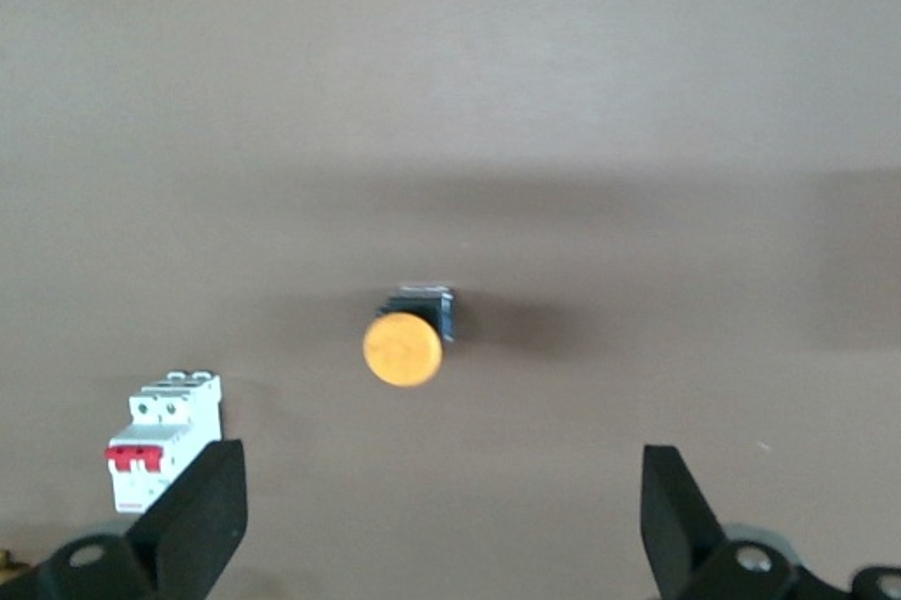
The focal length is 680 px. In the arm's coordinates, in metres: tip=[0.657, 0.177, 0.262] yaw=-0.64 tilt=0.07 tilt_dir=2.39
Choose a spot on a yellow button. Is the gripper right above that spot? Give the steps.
Yellow button: pixel (404, 349)
Going straight down, the gripper lands at: (501, 267)
Error right in the picture ≈ -0.049 m
Error up in the picture ≈ -0.030 m
Picture right, in the arm's axes = (cos(yaw), sin(yaw)) = (cos(-0.64), sin(-0.64)) = (0.802, -0.597)
Picture up, in the arm's axes = (-sin(yaw), cos(yaw)) = (0.597, 0.802)
Move = error right × picture right + error up × picture up = -0.049 × (0.802, -0.597) + (-0.030) × (0.597, 0.802) = (-0.057, 0.005) m
Target = tip + move = (0.657, 0.177) + (-0.057, 0.005) = (0.600, 0.182) m
Length of the move = √((-0.057)² + 0.005²) = 0.057 m
Lined up (within 0.02 m)? 0.057 ≥ 0.02, so no
